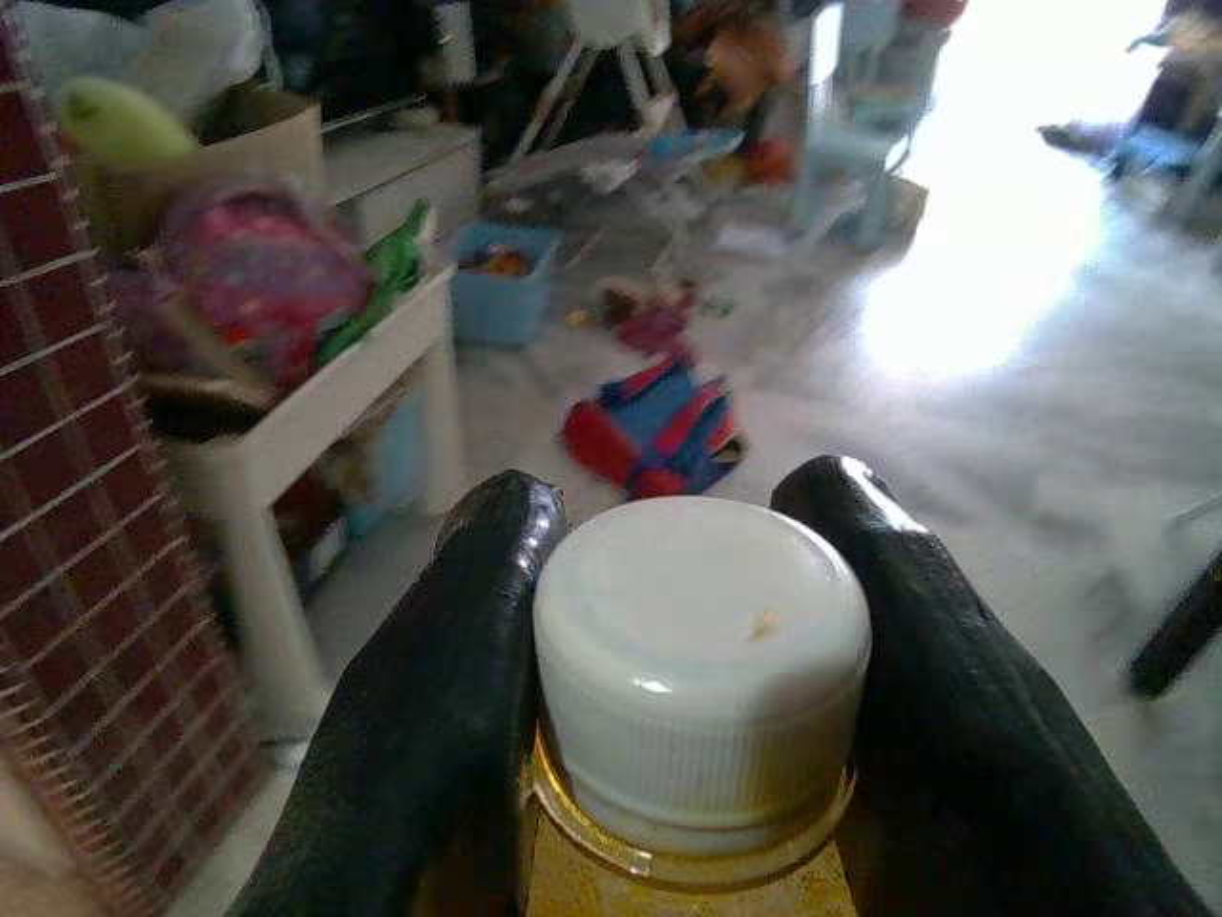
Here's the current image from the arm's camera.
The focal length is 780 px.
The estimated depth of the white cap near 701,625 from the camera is 0.06 metres.
